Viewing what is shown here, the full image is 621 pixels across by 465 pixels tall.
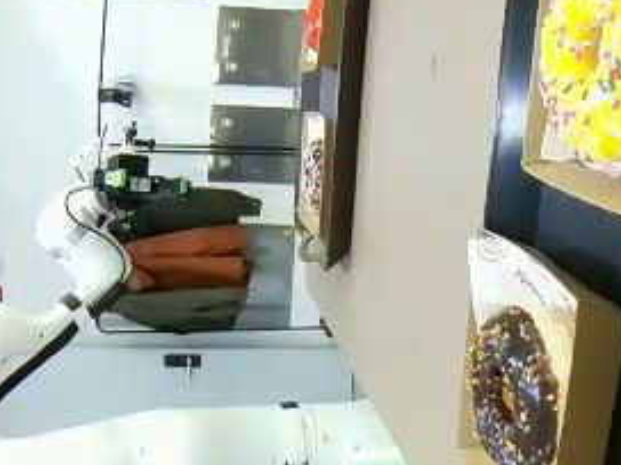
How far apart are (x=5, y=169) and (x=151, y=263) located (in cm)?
98.9

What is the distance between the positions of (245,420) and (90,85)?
11.634ft

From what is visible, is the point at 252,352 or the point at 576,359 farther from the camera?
the point at 252,352

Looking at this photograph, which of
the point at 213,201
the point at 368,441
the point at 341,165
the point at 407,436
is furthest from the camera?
the point at 213,201

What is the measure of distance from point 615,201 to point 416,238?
1.309ft

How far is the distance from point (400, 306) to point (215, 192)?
3.68 metres

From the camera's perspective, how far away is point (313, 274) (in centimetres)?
119.8

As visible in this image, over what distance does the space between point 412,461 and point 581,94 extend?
465mm

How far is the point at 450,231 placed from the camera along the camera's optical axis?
0.63 metres

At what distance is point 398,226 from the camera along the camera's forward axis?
0.78 meters

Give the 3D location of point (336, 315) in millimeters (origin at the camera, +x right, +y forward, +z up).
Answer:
(32, 1030, -104)

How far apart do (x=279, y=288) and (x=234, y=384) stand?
60.7cm

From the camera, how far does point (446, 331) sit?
632 mm

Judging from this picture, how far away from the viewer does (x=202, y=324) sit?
4.42m

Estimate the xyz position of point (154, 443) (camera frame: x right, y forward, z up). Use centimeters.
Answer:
(-21.9, 109.8, -28.5)

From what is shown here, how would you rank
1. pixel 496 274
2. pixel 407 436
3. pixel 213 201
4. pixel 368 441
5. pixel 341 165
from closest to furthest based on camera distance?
pixel 496 274 → pixel 407 436 → pixel 341 165 → pixel 368 441 → pixel 213 201

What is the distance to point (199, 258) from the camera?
4.30 metres

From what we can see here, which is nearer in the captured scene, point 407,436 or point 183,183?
point 407,436

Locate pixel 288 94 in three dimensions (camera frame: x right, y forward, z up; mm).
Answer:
(-128, 4514, 757)

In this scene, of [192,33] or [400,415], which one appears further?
[192,33]

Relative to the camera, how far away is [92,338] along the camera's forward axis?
449.0 centimetres

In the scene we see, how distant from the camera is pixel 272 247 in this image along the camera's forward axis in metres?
4.58

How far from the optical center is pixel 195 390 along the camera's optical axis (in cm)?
460.7
